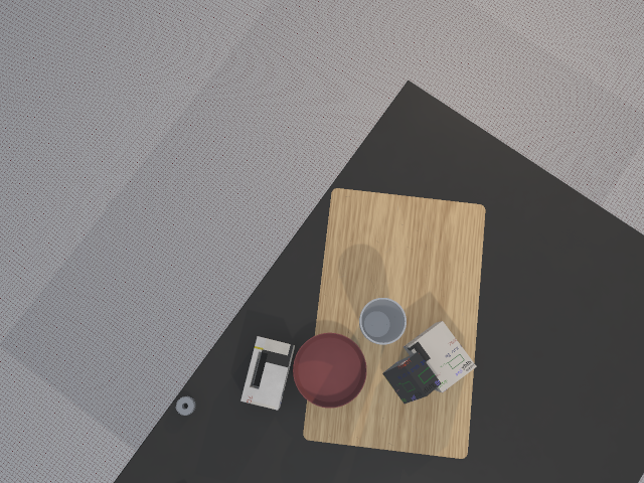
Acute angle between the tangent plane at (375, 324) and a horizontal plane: 0°
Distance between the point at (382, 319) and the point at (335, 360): 4.6 inches
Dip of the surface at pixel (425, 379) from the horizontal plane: 21°
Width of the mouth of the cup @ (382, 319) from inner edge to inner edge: 2.9 inches
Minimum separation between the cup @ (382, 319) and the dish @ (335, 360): 0.9 inches
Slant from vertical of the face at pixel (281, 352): 90°
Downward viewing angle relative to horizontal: 80°
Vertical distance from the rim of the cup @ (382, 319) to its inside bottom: 4.6 inches
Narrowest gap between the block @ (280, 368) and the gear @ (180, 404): 3.5 inches
